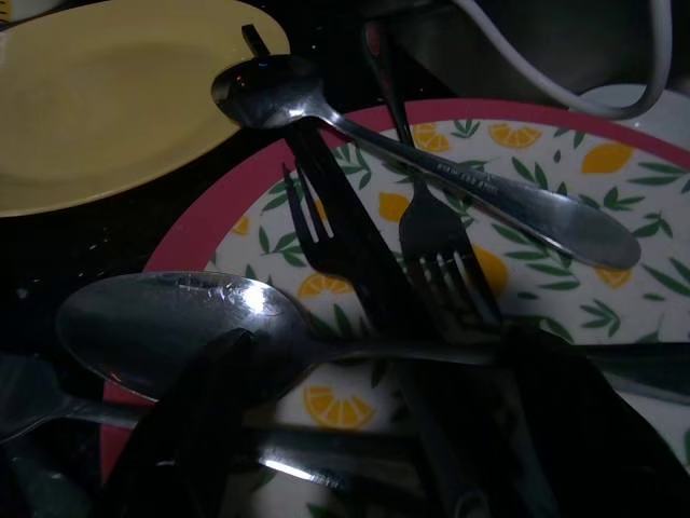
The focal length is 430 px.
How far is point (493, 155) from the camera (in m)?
0.17
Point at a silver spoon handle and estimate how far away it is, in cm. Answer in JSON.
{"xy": [562, 221], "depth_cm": 14.6}
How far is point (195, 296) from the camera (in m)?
0.12
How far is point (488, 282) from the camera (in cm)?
14.1
